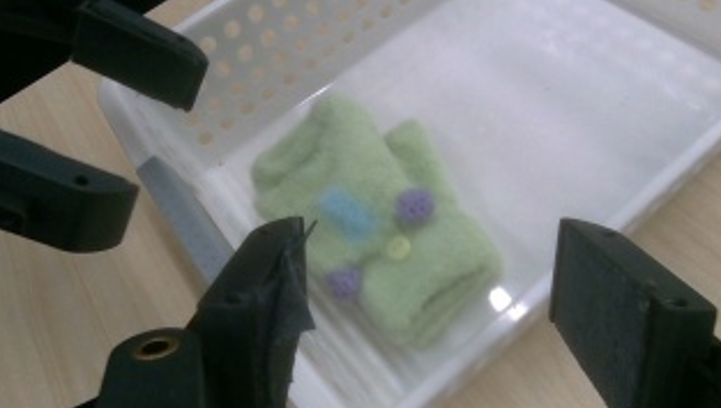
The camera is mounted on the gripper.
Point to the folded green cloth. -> (x=381, y=229)
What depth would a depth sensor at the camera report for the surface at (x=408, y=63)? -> 12 inches
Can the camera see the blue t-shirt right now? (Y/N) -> N
